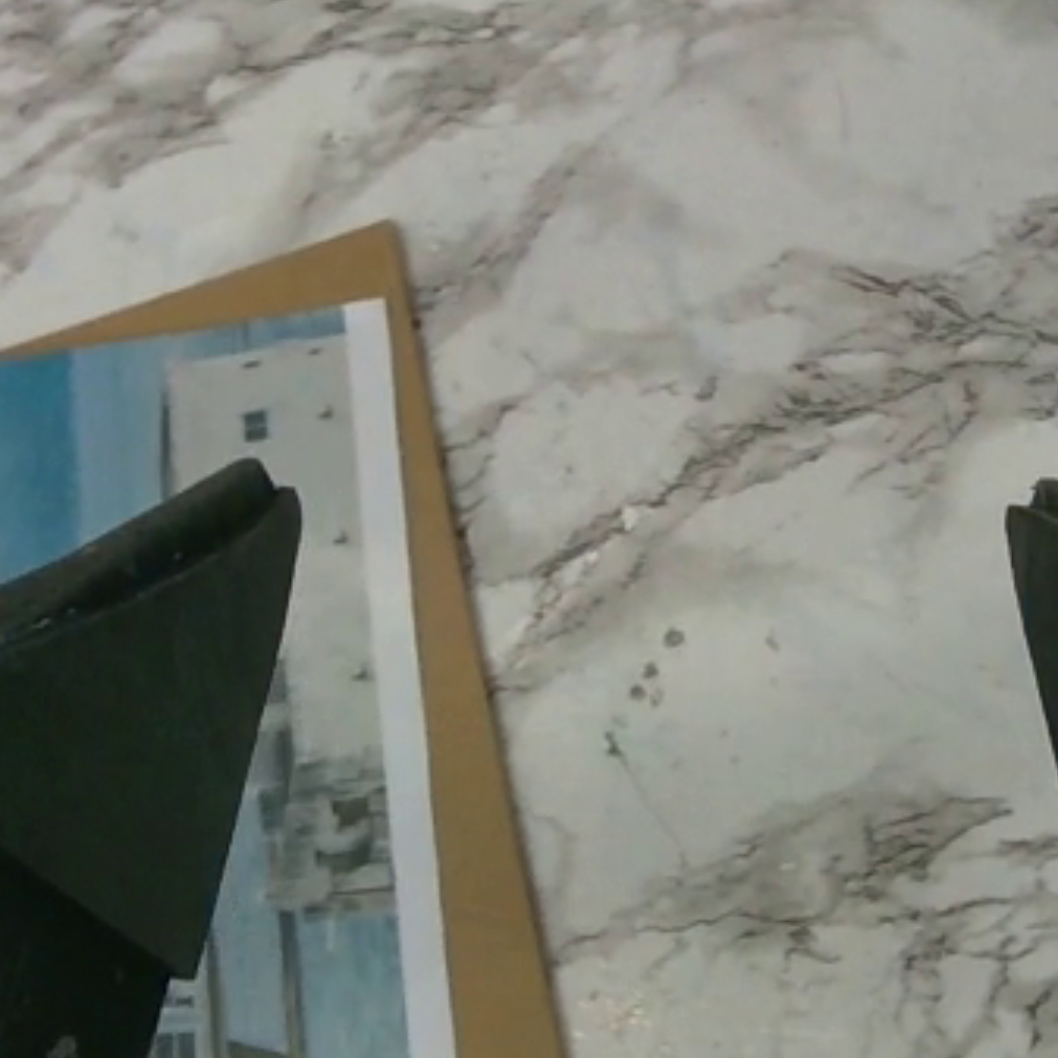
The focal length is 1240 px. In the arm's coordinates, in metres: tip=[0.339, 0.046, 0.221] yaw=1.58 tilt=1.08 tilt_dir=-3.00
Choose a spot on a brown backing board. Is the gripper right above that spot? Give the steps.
Brown backing board: at (507, 1018)
Spot straight below the gripper: (859, 561)
Gap right in the picture ≈ -0.105 m
Gap up in the picture ≈ -0.127 m
Picture right, in the arm's axes = (cos(yaw), sin(yaw)) = (cos(1.58), sin(1.58)) = (-0.009, 1.000)
Picture up, in the arm's axes = (-sin(yaw), cos(yaw)) = (-1.000, -0.009)
Move = gap right · picture right + gap up · picture up = -0.105 · (-0.009, 1.000) + (-0.127) · (-1.000, -0.009) = (0.128, -0.104) m
Goal = tip + move = (0.339, 0.046) + (0.128, -0.104) = (0.467, -0.058) m
Length of the move = √(0.128² + (-0.104)²) = 0.165 m
Lined up (within 0.02 m)? 0.165 ≥ 0.02, so no
